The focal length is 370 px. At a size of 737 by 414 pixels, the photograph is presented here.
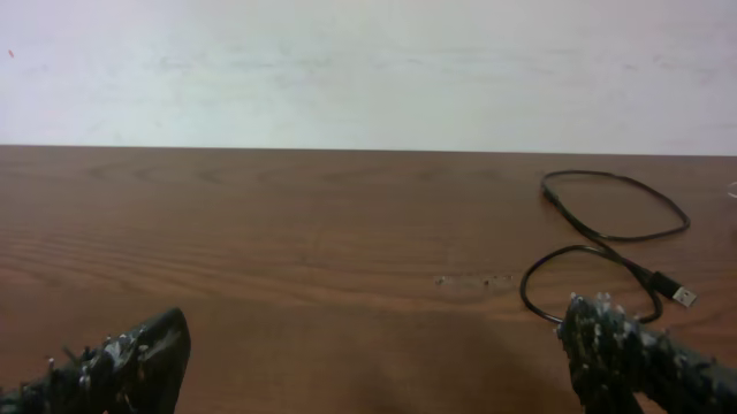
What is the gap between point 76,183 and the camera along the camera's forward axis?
56.4cm

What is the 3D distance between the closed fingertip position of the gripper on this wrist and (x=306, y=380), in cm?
20.3

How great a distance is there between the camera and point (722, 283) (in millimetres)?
334

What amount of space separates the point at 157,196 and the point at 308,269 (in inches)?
11.33

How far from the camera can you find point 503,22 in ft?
1.682

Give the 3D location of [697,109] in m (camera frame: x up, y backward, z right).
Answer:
(0.138, -0.534, 0.479)

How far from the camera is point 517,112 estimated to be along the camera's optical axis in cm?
56.6

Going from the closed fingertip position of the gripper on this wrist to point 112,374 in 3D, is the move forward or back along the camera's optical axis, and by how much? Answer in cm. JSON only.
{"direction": "back", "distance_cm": 2.5}

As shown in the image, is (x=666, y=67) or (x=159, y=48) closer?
(x=666, y=67)

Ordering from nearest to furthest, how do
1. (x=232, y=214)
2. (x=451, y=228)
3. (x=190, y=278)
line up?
(x=190, y=278) → (x=451, y=228) → (x=232, y=214)

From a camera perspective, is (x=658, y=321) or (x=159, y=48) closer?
(x=658, y=321)

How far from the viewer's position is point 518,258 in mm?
377

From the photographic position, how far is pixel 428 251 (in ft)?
1.285

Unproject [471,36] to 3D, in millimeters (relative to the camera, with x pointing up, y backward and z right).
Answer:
(239, -525, 151)

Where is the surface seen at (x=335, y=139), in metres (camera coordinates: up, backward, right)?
(0.109, -0.623, -0.049)

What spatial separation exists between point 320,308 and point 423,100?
0.375m

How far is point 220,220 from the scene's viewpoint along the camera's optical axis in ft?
1.506

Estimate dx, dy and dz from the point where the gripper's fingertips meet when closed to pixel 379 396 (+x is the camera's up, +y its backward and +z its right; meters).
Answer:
(-0.098, -0.163, 0.010)

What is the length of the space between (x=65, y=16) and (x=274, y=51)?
13.61 inches

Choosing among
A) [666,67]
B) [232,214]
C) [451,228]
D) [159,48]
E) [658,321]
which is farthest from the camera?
[159,48]

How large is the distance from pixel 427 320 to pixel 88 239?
1.311 feet

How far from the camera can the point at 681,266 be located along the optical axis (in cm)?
35.5

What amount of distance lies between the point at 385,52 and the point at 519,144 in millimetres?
254

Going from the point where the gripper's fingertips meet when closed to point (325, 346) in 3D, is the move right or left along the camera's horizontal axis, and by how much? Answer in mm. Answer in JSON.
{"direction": "left", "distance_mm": 31}

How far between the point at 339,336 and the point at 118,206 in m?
0.384

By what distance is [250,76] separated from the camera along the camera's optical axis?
592 millimetres

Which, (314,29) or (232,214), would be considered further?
(314,29)
